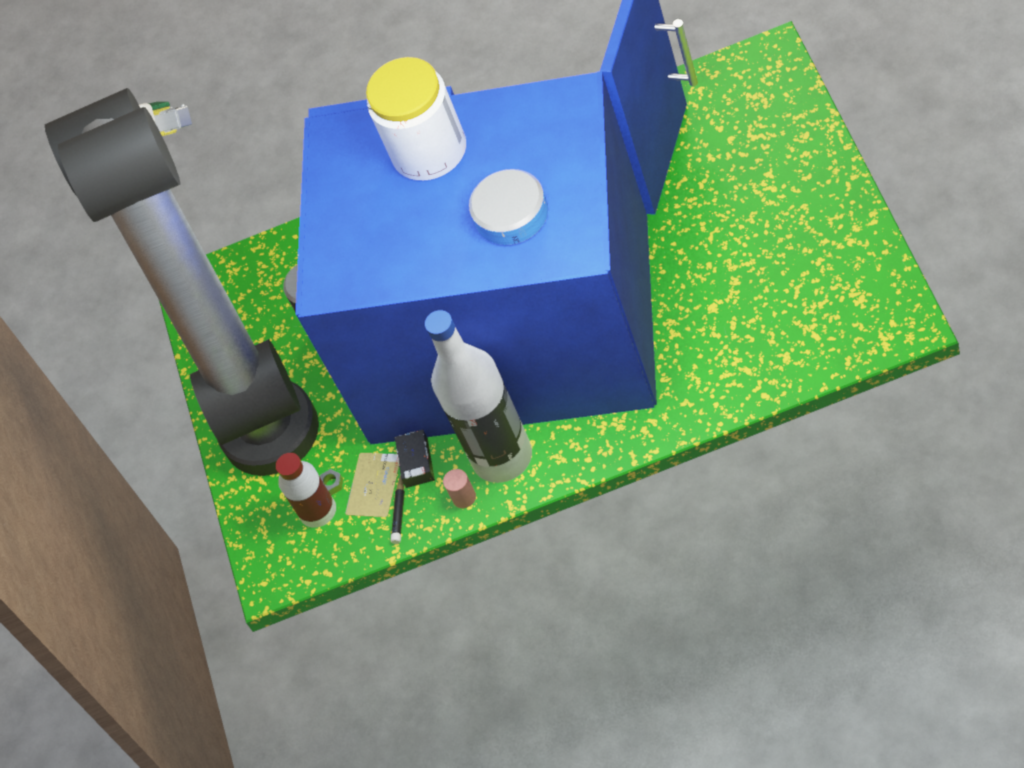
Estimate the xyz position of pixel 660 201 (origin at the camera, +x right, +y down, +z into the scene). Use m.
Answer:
(0.188, -0.231, 2.943)

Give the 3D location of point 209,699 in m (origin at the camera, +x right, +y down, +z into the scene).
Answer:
(-0.445, 0.465, 3.418)

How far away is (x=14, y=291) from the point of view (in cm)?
397.1

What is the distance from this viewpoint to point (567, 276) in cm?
255.4

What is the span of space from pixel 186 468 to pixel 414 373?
3.522ft

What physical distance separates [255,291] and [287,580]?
43.3cm

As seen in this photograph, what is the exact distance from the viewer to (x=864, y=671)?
325.3 centimetres

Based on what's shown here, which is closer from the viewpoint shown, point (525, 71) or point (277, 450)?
point (277, 450)

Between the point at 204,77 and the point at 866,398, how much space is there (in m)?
1.38

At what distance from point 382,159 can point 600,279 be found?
323mm

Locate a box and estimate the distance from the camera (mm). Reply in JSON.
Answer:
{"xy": [414, 458], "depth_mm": 2799}

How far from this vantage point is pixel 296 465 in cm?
272.1

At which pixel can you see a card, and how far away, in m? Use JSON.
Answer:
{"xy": [373, 485], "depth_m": 2.821}

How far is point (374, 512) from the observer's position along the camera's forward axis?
2800 millimetres

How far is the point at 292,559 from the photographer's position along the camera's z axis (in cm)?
279.4

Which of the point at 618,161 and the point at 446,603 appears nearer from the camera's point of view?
the point at 618,161

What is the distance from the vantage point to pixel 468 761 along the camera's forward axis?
332.2 centimetres

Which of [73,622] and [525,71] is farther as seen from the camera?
[525,71]

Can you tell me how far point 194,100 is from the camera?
4103 millimetres
